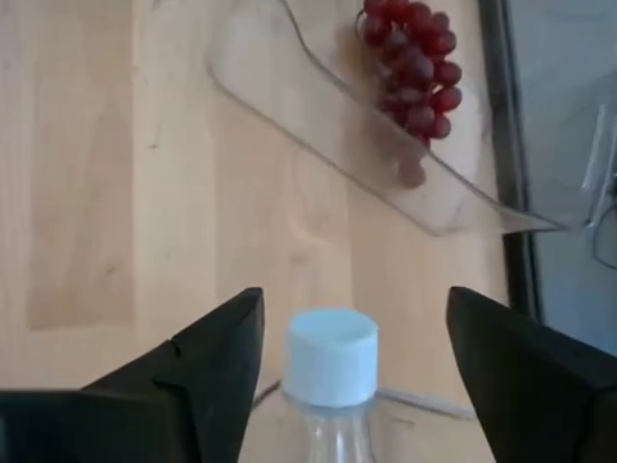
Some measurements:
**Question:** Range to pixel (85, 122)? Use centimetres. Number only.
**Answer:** 22.8

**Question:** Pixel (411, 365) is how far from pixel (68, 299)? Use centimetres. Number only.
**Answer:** 22.5

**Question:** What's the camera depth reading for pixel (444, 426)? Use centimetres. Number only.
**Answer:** 30.5

